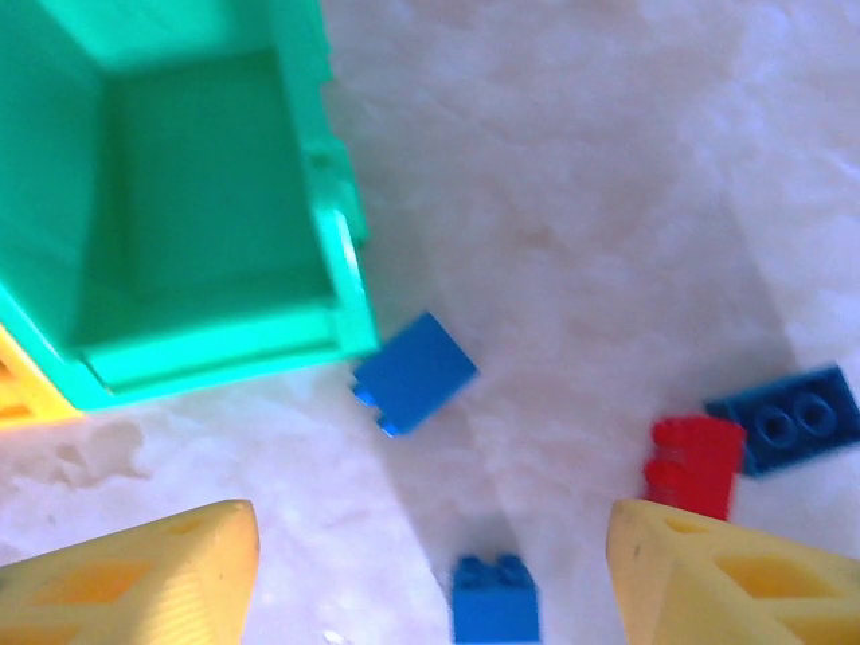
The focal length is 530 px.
If the image were rotated a full 360 degrees, which side would the red lego near x=696, y=460 be on, left or right?
[A] left [B] right
Answer: B
To move the red lego near x=696, y=460 farther from the middle of the picture, which way would it have to go, right or left?
[A] right [B] left
Answer: A
Suppose the right side of the image were blacked out. Would the blue lego near x=798, y=417 be hidden?
[A] yes [B] no
Answer: A
